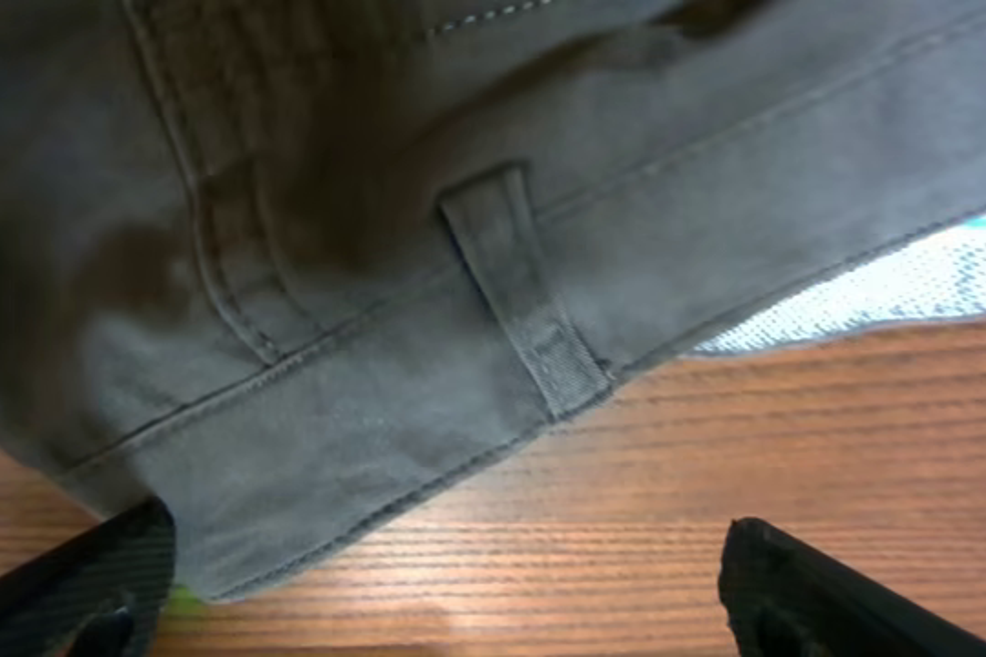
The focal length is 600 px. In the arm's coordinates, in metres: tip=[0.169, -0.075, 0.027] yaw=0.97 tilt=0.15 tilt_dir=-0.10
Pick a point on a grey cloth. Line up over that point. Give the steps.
Grey cloth: pixel (293, 238)
Going straight down, the gripper lands at: (436, 411)
Error right in the image ~ -0.025 m
Error up in the image ~ 0.036 m
Image right, in the arm's axes = (cos(yaw), sin(yaw)) = (cos(0.97), sin(0.97)) = (0.565, 0.825)
Image up, in the arm's axes = (-sin(yaw), cos(yaw)) = (-0.825, 0.565)
Move = error right * image right + error up * image up = -0.025 * (0.565, 0.825) + 0.036 * (-0.825, 0.565) = (-0.044, 0.000) m
Goal = tip + move = (0.169, -0.075) + (-0.044, 0.000) = (0.125, -0.075) m
Length of the move = sqrt((-0.044)**2 + 0.000**2) = 0.044 m
Lined up to begin with (within 0.02 m)? 0.044 >= 0.02, so no
